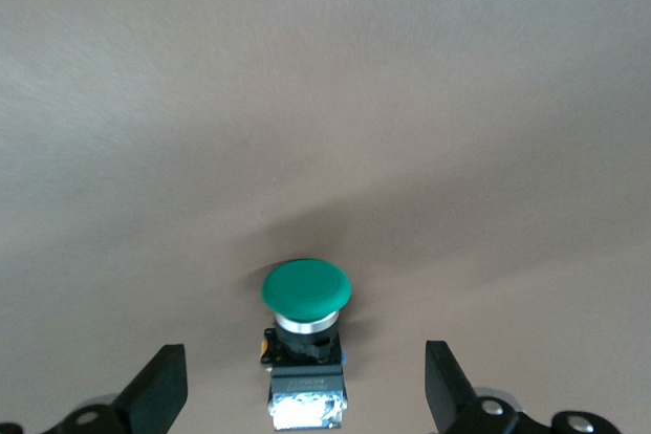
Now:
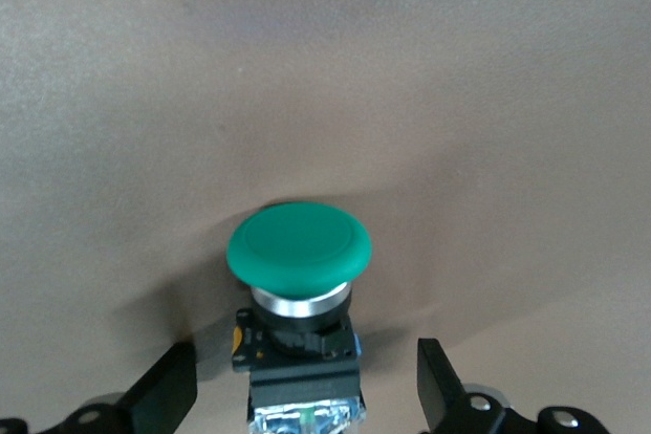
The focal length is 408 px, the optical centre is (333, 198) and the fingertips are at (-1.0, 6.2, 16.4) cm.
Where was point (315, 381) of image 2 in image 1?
[313, 378]
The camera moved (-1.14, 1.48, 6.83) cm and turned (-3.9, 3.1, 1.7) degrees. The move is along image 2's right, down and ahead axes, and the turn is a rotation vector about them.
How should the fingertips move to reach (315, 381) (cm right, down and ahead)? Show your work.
Same point in image 1: (313, 378)
Lens distortion: small
With the camera's turn undone = (313, 378) rotated by (3.9, -3.1, -1.7) degrees = (296, 347)
Parallax in y = 347 - 381 = -34 px
Pixels from centre = 347 - 198 = 149 px
Depth = (focal length × move down - pixels from centre × move ahead) / parallax = (408 × 1.48 - 149 × 6.83) / (-34) = (603.84 - 1017.67) / (-34) = -413.83 / (-34) = 12.2 cm
Right of the camera = (x - centre x) × depth / focal length = (315 - 333) × 12.2 / 408 = -0.5 cm
Down from the camera = (y - centre y) × depth / focal length = (381 - 198) × 12.2 / 408 = 5.5 cm
Offset = (right, down, depth) - fingertips = (-0.5, 5.5, 12.2) - (-1.0, 6.2, 16.4) = (0.5, -0.7, -4.2) cm
Would closing now pinch that exact spot? maybe
